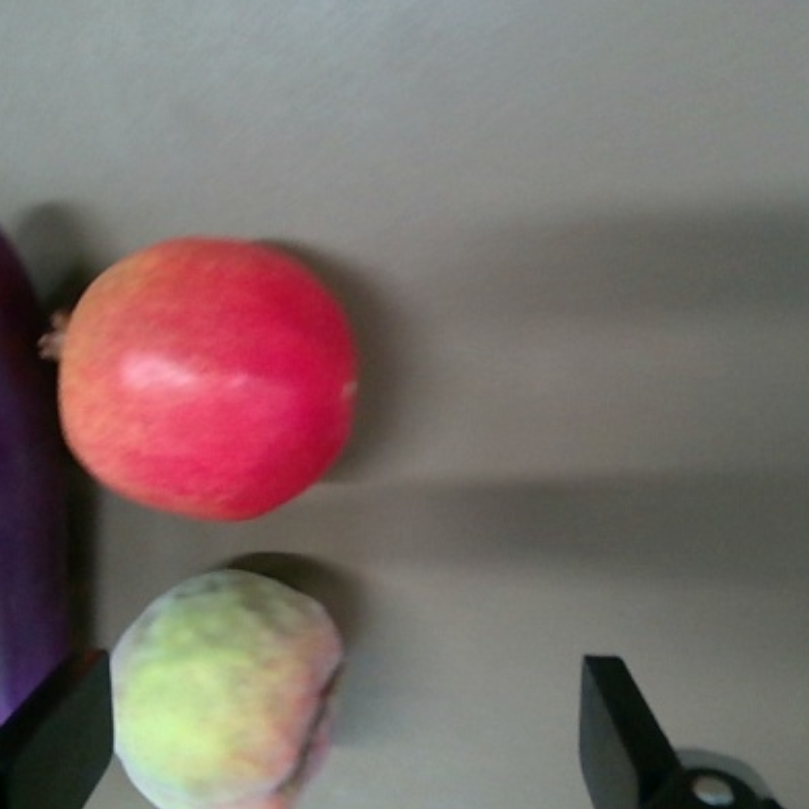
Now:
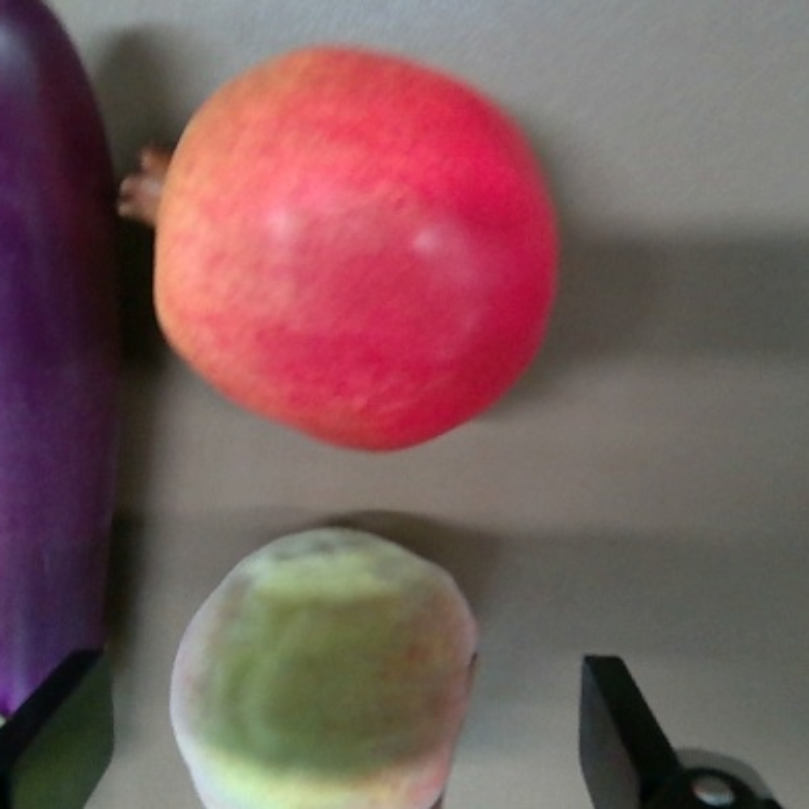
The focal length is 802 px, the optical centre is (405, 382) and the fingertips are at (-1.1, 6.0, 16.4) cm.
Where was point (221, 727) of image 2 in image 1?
[132, 723]
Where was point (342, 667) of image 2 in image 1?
[215, 677]
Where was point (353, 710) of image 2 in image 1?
[222, 708]
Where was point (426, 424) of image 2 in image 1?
[257, 504]
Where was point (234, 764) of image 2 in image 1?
[140, 749]
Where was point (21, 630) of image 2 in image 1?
out of view
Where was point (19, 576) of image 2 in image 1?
out of view
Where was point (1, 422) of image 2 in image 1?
out of view
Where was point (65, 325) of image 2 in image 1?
[12, 433]
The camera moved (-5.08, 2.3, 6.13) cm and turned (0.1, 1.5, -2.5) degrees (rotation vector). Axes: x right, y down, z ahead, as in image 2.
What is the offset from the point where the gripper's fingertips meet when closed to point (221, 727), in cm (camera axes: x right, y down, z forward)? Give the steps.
In image 1: (132, 723)
Lens distortion: small
Without the rotation = (132, 723) rotated by (-0.1, -1.5, 2.5) degrees = (93, 715)
Parallax in x = 93 − 221 = -128 px
Pixels from centre = 93 − 405 = -312 px
Depth = (focal length × move right − pixels from centre × move ahead) ÷ parallax = (802 × (-5.08) − (-312) × 6.13) ÷ (-128) = (-4074.16 − (-1912.56)) ÷ (-128) = -2161.6 ÷ (-128) = 16.9 cm
Right of the camera = (x − centre x) × depth ÷ focal length = (221 − 405) × 16.9 ÷ 802 = -3.9 cm
Down from the camera = (y − centre y) × depth ÷ focal length = (727 − 382) × 16.9 ÷ 802 = 7.3 cm
Offset = (right, down, depth) − fingertips = (-3.9, 7.3, 16.9) − (-1.1, 6.0, 16.4) = (-2.8, 1.3, 0.5) cm
Between the fingers? maybe
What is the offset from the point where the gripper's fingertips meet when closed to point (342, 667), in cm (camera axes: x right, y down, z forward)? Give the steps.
In image 1: (215, 677)
Lens distortion: small
Without the rotation = (215, 677) rotated by (-0.1, -1.5, 2.5) degrees = (180, 672)
Parallax in x = 180 − 342 = -162 px
Pixels from centre = 180 − 405 = -225 px
Depth = (focal length × move right − pixels from centre × move ahead) ÷ parallax = (802 × (-5.08) − (-225) × 6.13) ÷ (-162) = (-4074.16 − (-1379.25)) ÷ (-162) = -2694.91 ÷ (-162) = 16.6 cm
Right of the camera = (x − centre x) × depth ÷ focal length = (342 − 405) × 16.6 ÷ 802 = -1.3 cm
Down from the camera = (y − centre y) × depth ÷ focal length = (667 − 382) × 16.6 ÷ 802 = 5.9 cm
Offset = (right, down, depth) − fingertips = (-1.3, 5.9, 16.6) − (-1.1, 6.0, 16.4) = (-0.2, -0.1, 0.2) cm
Between the fingers? yes
